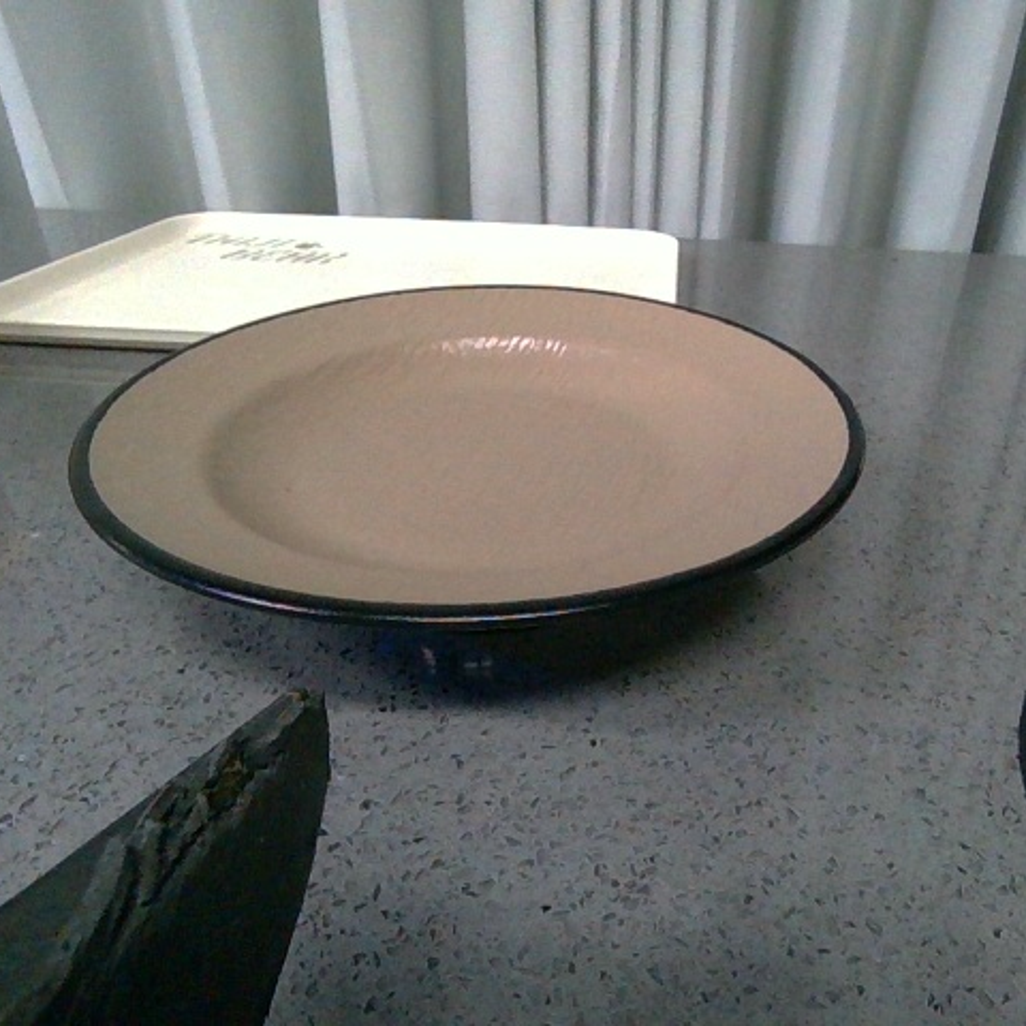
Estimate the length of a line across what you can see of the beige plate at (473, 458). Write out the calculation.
Actual size ~ 20.5 cm
Opposite edges: (73, 456), (860, 456)
Size in pixels = 860 - 73 = 787 px
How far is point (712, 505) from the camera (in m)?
0.23
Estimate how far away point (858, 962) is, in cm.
15.4
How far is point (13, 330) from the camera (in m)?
0.43
